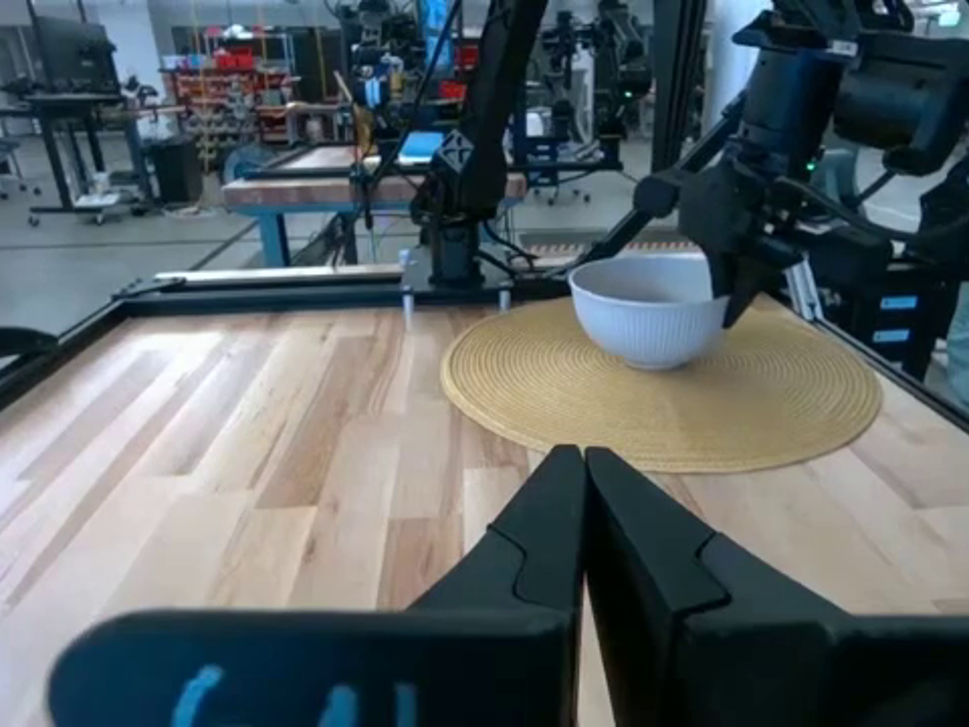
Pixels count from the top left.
[request] Where is the white bowl at [649, 307] left-right relative to the gripper fingers, and how far? A rough figure will do.
[reply] right: 0.08 metres
[request] Give a pixel on the placemat, and its distance along the optical axis in meters.
[reply] [689, 394], 0.53 metres
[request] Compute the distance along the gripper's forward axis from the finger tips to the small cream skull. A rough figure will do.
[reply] no small cream skull in view
